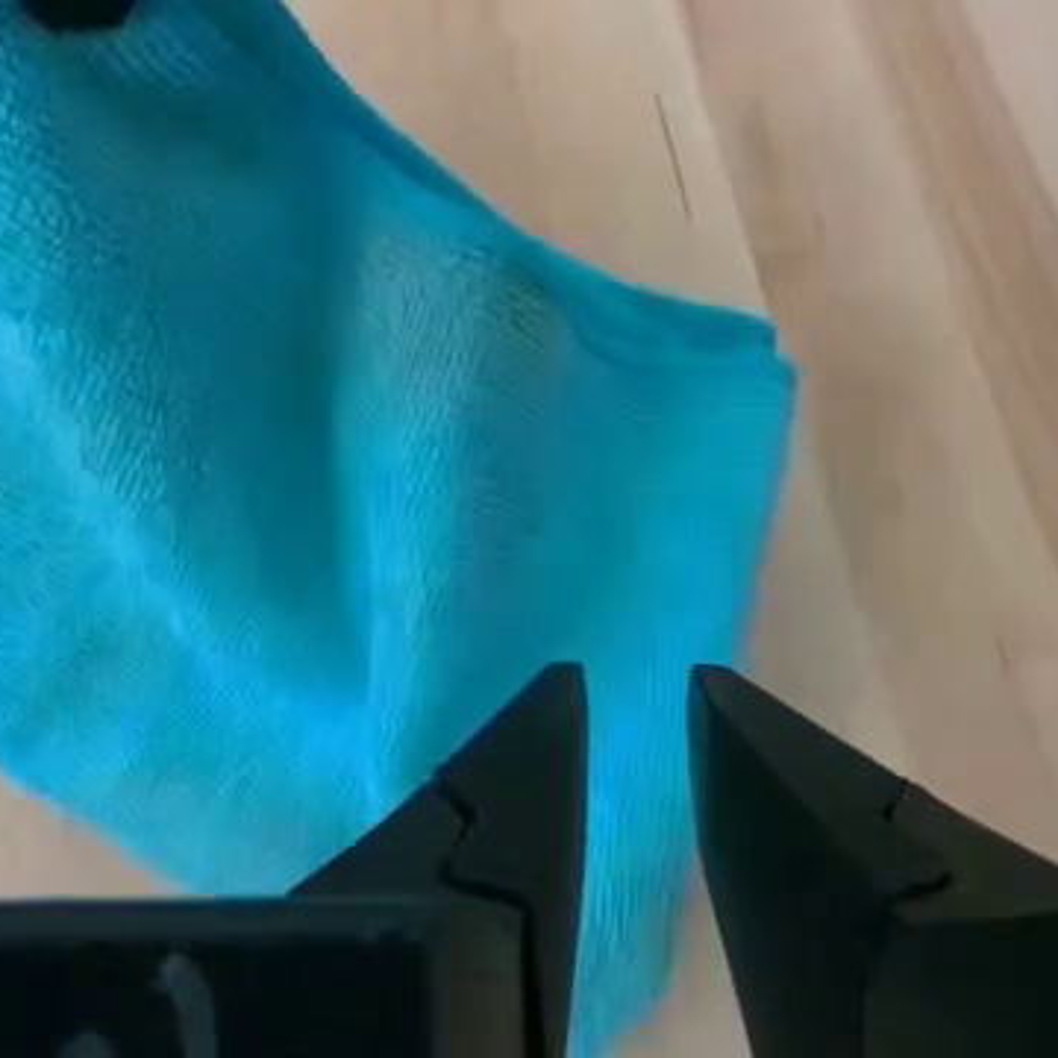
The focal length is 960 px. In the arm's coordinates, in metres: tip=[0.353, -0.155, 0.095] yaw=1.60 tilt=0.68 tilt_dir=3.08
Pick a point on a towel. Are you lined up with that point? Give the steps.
Towel: at (127, 412)
Going straight down, the gripper lands at: (575, 773)
Error right in the picture ≈ -0.076 m
Error up in the picture ≈ 0.051 m
Picture right, in the arm's axes = (cos(yaw), sin(yaw)) = (cos(1.60), sin(1.60)) = (-0.029, 1.000)
Picture up, in the arm's axes = (-sin(yaw), cos(yaw)) = (-1.000, -0.029)
Move = error right * picture right + error up * picture up = -0.076 * (-0.029, 1.000) + 0.051 * (-1.000, -0.029) = (-0.049, -0.077) m
Goal = tip + move = (0.353, -0.155) + (-0.049, -0.077) = (0.304, -0.232) m
Distance to move = sqrt((-0.049)^2 + (-0.077)^2) = 0.091 m
Lined up (within 0.02 m)? 0.091 >= 0.02, so no
